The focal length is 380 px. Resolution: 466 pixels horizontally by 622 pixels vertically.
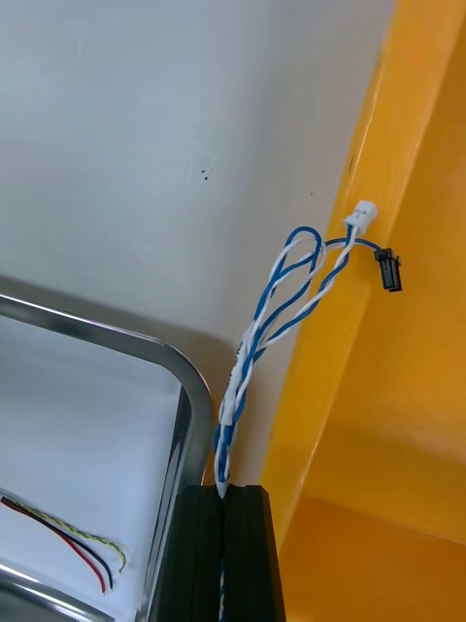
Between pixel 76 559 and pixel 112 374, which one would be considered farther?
pixel 76 559

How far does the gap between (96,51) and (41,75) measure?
1.20 inches

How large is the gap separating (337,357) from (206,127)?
0.118 metres

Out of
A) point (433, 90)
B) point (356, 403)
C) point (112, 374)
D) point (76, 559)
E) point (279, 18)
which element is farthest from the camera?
point (76, 559)

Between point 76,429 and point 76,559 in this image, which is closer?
point 76,429

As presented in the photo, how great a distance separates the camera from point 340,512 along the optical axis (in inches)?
8.21

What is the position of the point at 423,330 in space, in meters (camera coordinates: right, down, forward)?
(0.092, 0.009, 0.176)

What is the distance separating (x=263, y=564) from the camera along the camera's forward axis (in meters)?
0.079

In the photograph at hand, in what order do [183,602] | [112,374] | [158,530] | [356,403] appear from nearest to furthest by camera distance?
[183,602]
[356,403]
[112,374]
[158,530]

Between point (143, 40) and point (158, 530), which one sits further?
point (158, 530)

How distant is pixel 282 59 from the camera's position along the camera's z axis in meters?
0.158

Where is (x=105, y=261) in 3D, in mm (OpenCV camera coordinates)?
(-62, -25, 200)

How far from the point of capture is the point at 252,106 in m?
0.165

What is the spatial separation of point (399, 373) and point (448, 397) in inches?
1.00

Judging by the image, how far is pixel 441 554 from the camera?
0.196m

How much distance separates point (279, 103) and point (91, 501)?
253mm

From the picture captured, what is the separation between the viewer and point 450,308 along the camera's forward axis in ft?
0.562

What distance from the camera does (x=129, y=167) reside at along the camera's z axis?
183mm

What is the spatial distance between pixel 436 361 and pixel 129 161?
17.3 cm

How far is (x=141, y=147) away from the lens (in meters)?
0.180

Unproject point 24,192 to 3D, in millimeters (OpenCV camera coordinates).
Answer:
(-104, -61, 198)

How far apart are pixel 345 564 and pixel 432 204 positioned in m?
0.170

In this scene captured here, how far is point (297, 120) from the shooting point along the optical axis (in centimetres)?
16.3
